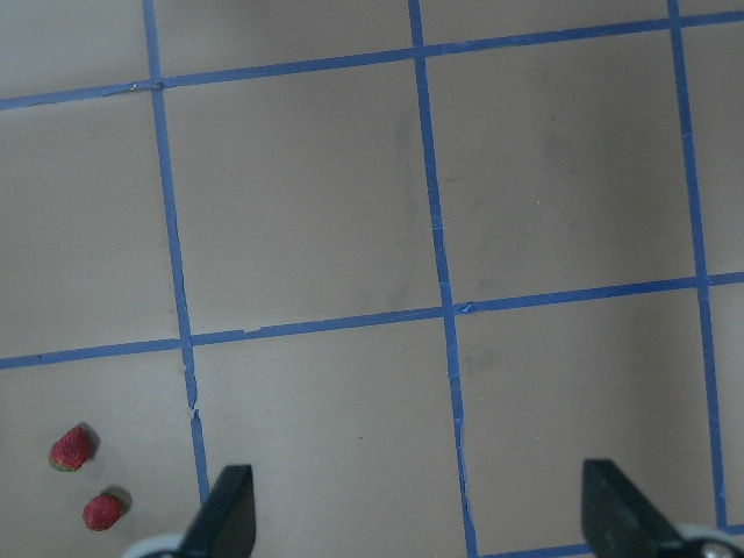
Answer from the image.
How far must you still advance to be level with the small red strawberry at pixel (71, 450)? 30.3 centimetres
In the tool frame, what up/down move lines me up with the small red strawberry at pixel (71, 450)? down 12.5 centimetres
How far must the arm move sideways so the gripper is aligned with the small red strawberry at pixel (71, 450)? left 28.4 centimetres
